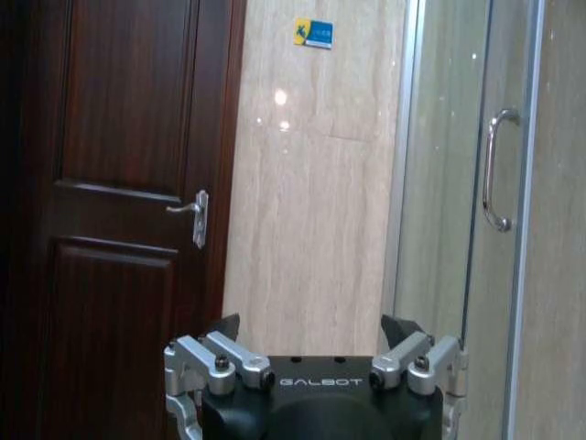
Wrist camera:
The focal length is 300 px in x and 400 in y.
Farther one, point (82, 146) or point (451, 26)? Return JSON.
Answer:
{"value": "point (82, 146)"}
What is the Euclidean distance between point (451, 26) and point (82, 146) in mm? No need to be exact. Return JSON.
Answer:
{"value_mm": 1191}
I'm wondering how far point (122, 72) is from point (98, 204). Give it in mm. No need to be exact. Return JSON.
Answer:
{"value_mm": 348}
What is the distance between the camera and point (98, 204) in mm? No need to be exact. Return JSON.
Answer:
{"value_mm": 1008}
